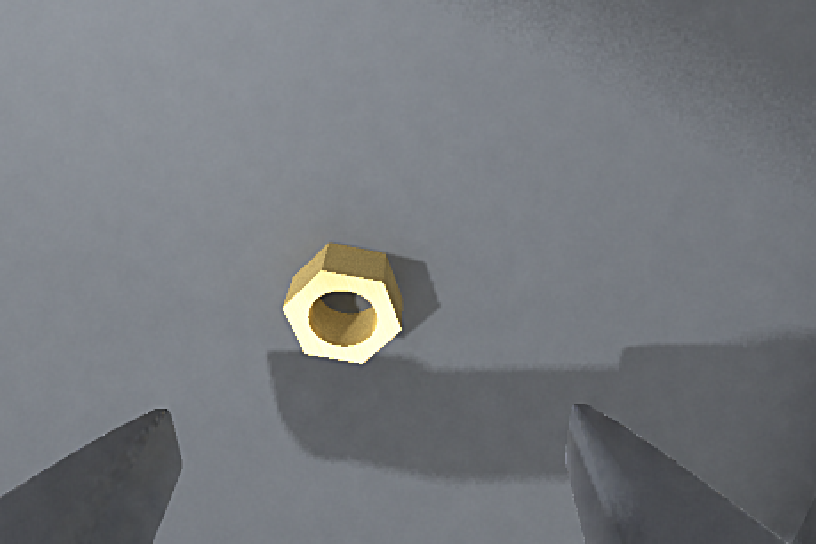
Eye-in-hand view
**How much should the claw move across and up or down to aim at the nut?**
0.007 m left, 0.013 m up

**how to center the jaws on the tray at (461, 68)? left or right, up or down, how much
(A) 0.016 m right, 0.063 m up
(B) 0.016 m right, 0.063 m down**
(A) 0.016 m right, 0.063 m up

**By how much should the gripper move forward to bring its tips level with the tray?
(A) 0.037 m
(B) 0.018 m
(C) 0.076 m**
(B) 0.018 m

